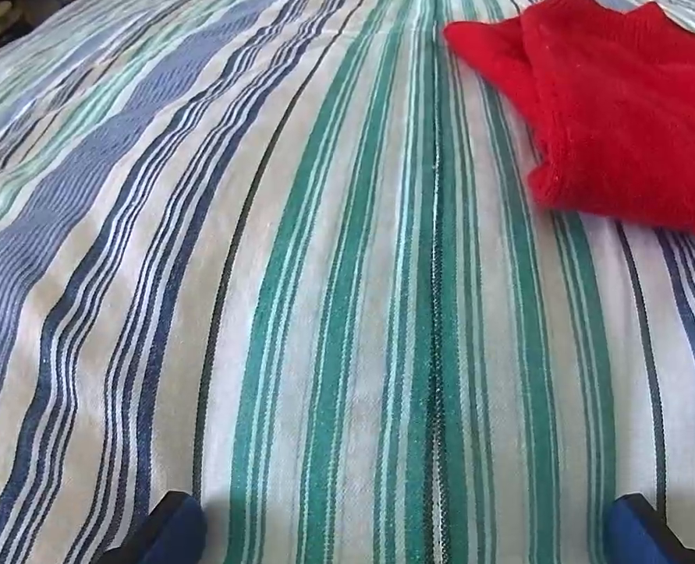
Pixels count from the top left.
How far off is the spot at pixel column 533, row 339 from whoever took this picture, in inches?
4.3 inches

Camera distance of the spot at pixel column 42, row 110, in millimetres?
297 millimetres

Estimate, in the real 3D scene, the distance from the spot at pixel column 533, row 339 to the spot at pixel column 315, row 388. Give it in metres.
0.053 metres

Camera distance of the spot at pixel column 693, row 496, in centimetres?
8.1 centimetres

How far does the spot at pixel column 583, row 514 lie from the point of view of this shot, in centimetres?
8.2 centimetres

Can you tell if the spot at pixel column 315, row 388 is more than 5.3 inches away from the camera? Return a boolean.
false

